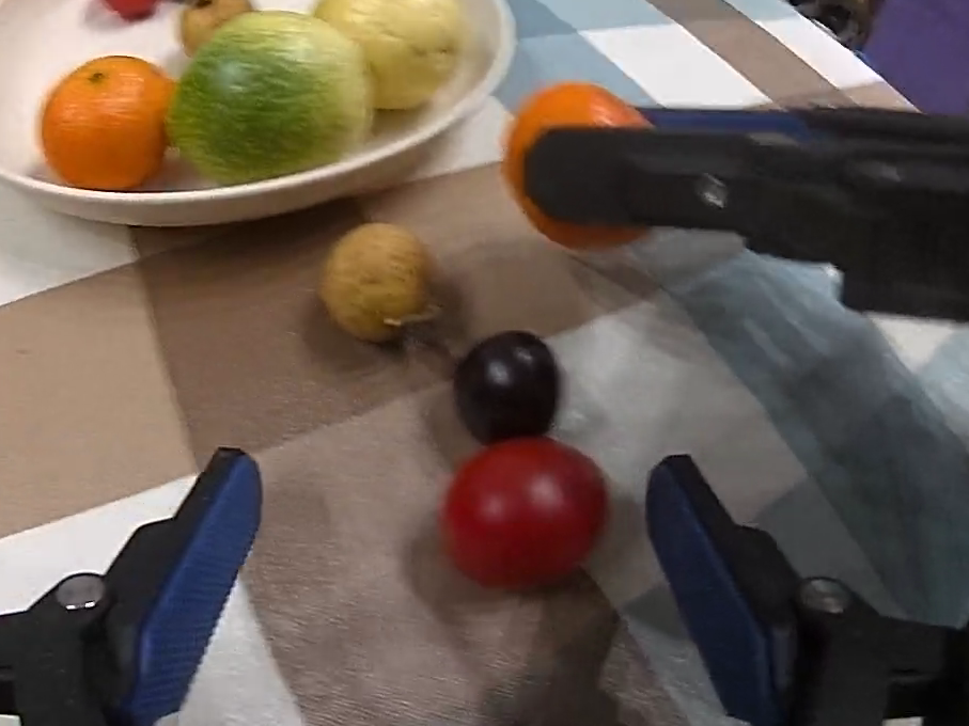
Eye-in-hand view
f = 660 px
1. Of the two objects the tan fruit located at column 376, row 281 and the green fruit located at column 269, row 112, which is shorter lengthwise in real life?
the tan fruit
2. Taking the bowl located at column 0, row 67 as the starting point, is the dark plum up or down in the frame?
down
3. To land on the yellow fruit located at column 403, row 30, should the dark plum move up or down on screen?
up
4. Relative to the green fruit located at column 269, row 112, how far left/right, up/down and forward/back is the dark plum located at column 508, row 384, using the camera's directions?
right: 6.8 centimeters; down: 7.6 centimeters; back: 2.6 centimeters
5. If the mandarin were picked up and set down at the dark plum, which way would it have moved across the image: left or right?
right
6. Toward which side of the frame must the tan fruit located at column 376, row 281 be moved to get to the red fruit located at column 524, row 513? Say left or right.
right
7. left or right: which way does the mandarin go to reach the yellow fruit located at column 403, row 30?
right
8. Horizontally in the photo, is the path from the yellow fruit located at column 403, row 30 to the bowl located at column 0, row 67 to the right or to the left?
left
